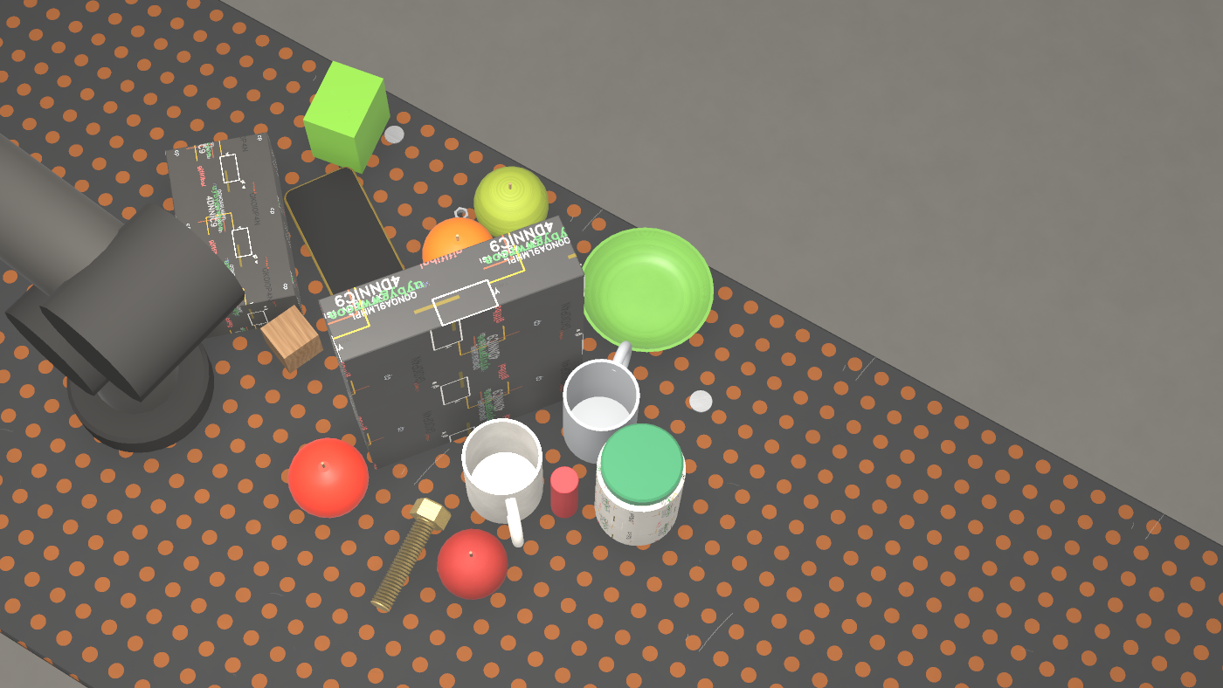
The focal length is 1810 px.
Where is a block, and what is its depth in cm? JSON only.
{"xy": [292, 339], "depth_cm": 171.0}
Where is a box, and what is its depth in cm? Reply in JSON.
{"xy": [459, 340], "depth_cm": 149.8}
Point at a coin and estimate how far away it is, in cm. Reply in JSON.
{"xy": [394, 134], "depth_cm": 183.5}
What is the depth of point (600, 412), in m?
1.728
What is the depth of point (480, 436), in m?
1.645
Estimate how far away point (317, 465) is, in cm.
163.5
